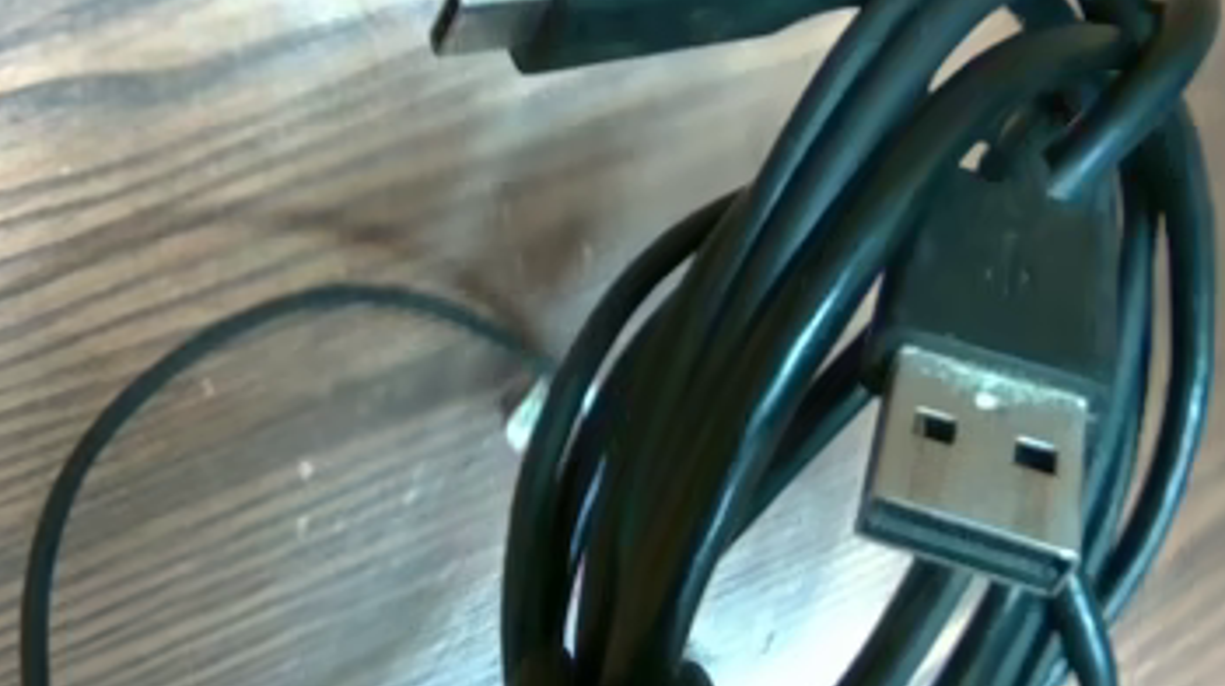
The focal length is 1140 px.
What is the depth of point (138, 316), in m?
0.196
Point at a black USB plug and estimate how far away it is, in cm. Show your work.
Pixel: (995, 313)
Edges: (877, 348), (1104, 391)
Span in pixels = √((1104 - 877)² + (391 - 348)²) = 231 px
Physical span ≈ 1.8 cm
Depth = focal length × physical span / span in pixels = 1140 × 1.8 / 231 = 8.9 cm
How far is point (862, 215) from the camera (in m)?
0.091
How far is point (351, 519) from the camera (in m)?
0.209
